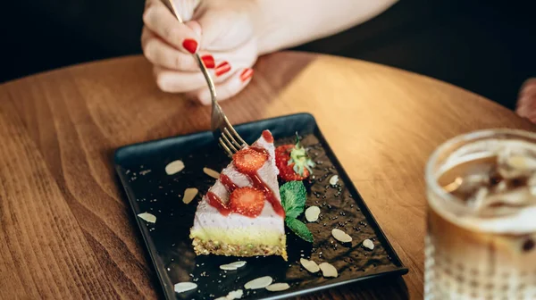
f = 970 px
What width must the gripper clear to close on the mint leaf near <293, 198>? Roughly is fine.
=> roughly 2cm
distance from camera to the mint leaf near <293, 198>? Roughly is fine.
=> roughly 73cm
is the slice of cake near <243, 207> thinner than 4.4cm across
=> no
